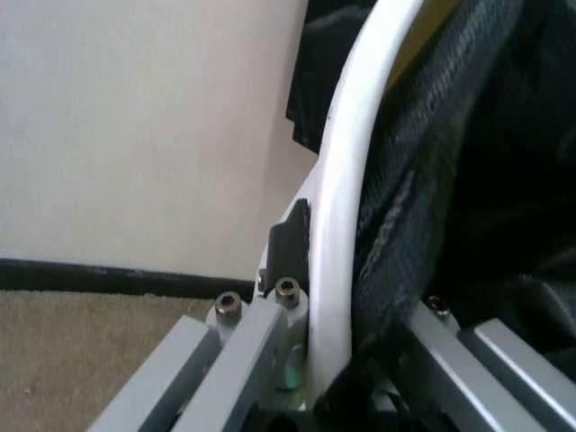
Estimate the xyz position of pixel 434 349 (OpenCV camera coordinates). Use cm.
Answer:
(3.7, 2.5, 7.3)

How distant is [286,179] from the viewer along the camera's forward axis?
49.4cm

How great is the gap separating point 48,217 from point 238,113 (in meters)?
0.334

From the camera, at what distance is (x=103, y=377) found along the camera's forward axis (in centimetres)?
47.6

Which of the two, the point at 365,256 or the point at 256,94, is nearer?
the point at 365,256

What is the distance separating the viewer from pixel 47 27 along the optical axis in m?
0.332

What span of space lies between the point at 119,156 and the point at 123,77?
94mm

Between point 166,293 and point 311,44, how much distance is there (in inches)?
17.92

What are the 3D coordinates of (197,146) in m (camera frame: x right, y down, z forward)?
(-0.133, -0.083, 0.439)

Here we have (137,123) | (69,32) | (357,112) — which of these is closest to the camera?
(357,112)

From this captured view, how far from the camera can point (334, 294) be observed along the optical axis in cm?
8.1

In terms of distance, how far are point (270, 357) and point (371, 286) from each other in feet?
0.105

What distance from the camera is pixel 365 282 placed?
0.085m

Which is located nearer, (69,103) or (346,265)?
(346,265)

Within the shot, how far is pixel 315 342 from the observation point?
84 mm

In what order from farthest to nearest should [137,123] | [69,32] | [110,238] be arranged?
[110,238] → [137,123] → [69,32]

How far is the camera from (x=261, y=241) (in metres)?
0.561

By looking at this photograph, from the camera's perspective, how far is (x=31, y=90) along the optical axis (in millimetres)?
364

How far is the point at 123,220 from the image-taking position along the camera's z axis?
486 millimetres

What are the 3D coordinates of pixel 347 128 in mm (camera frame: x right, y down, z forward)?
(17, -19, 80)

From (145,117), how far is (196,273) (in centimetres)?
25.5

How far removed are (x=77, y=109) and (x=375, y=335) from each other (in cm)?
44.9

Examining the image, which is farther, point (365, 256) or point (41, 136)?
point (41, 136)
